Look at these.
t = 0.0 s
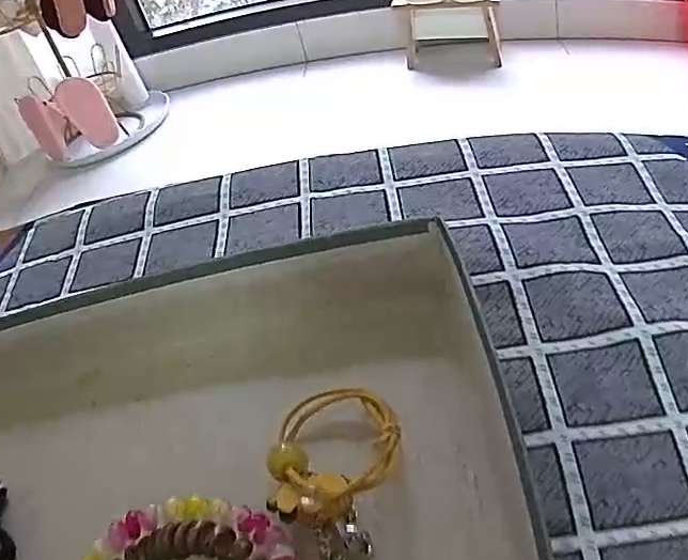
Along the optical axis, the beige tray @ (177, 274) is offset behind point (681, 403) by 4.8 cm.
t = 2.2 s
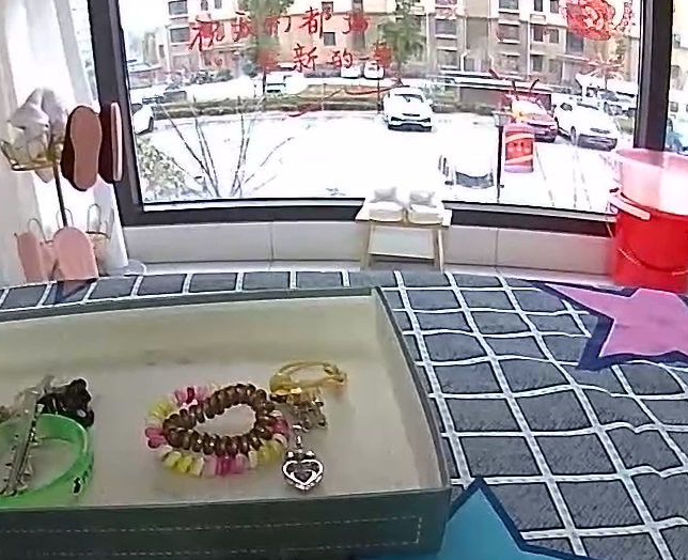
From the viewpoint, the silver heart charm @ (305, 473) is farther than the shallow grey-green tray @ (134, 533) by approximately 6.0 cm.
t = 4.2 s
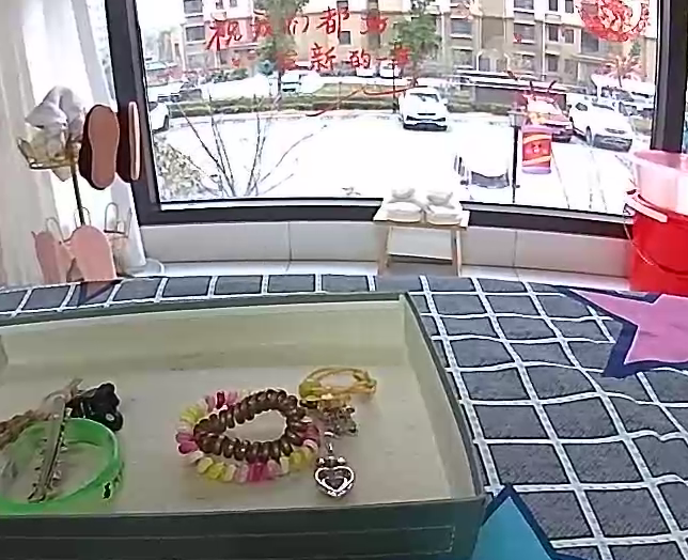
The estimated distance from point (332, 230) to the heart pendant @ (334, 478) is 187.3 cm.
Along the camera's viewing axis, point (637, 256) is 189.5 cm out.
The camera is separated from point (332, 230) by 215.6 cm.
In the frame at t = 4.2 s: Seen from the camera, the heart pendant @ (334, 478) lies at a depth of 30.1 cm.
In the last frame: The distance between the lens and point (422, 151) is 212.7 cm.
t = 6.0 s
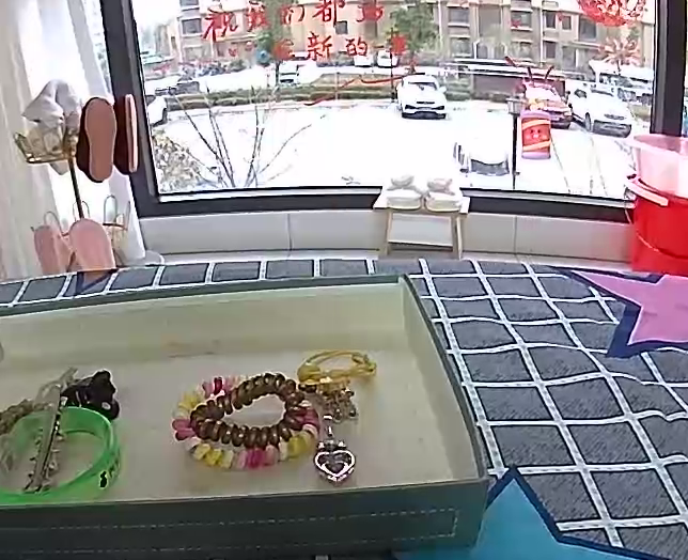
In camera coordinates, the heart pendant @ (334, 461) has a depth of 29.4 cm.
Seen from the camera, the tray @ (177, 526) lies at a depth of 23.5 cm.
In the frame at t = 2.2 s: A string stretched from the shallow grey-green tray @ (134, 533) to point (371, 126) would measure 197.6 cm.
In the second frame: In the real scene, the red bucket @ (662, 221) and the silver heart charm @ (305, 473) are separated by 176.5 cm, point to point.
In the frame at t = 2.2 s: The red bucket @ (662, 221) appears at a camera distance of 176.1 cm.
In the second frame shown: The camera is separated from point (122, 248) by 210.7 cm.
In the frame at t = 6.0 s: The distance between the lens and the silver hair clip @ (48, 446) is 30.1 cm.
